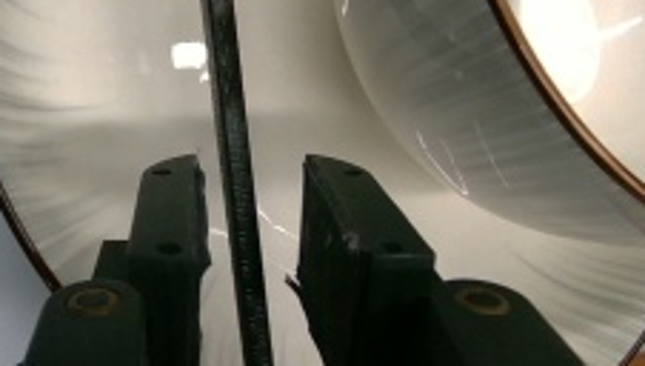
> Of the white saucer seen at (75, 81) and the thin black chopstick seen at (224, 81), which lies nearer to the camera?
The thin black chopstick is closer to the camera.
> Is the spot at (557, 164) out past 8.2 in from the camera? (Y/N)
N
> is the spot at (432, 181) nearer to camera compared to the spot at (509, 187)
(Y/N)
N
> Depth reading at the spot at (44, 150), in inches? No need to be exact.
I'd say 4 in.
